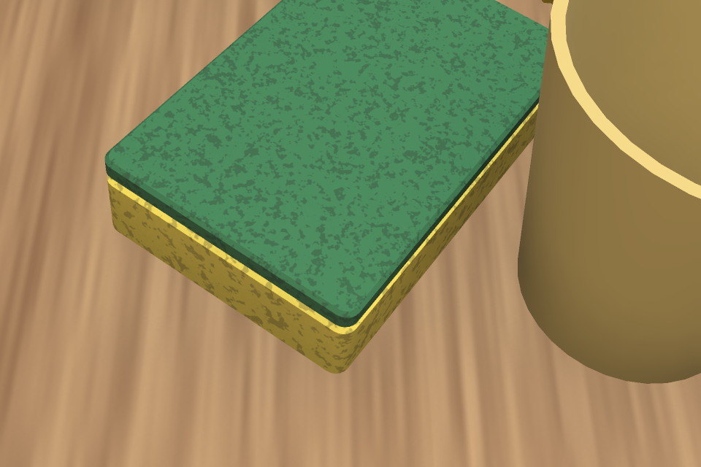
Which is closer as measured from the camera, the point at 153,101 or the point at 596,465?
the point at 596,465

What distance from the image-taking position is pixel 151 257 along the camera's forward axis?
0.271 meters

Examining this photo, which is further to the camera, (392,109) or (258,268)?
(392,109)

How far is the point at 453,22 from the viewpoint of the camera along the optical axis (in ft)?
0.952

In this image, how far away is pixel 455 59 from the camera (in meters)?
0.282

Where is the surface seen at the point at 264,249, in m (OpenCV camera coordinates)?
(-0.019, 0.004, 0.241)

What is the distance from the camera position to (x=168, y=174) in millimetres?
250

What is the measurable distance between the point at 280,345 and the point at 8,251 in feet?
0.236

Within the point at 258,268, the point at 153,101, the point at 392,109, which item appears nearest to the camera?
the point at 258,268

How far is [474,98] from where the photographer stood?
0.275m

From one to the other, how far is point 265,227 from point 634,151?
0.087 m

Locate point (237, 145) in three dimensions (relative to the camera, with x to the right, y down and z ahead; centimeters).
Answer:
(-2.7, -2.1, 25.8)

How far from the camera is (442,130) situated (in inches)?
10.52

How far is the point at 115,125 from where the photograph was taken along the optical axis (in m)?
0.294

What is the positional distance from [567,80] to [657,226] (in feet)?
0.107

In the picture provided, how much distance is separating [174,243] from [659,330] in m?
0.113

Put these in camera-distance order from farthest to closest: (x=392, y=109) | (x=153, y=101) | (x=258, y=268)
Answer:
1. (x=153, y=101)
2. (x=392, y=109)
3. (x=258, y=268)

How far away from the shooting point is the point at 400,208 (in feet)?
0.826

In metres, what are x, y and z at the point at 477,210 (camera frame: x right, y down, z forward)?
(0.034, -0.006, 0.290)

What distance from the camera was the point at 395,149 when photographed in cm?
26.2

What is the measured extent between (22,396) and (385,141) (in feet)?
0.341

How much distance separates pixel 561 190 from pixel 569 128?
0.063ft

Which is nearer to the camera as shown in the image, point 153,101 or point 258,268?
point 258,268
